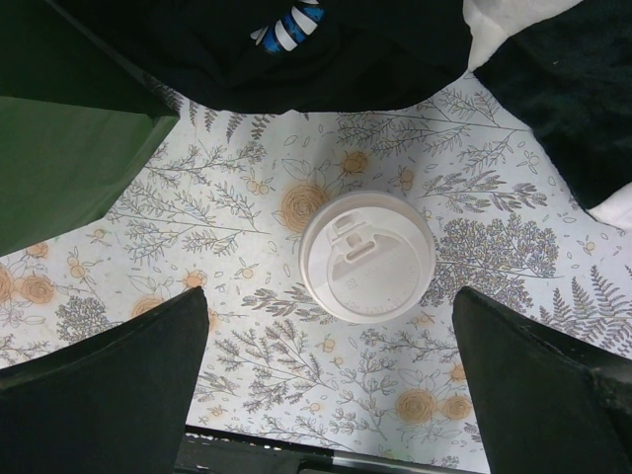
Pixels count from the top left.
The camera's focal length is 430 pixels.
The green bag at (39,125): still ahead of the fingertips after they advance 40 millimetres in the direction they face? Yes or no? Yes
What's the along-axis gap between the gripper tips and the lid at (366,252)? It's 8.4 centimetres.
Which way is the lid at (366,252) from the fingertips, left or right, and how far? It comes to 2.2 centimetres to the right.
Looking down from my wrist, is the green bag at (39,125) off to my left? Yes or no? Yes
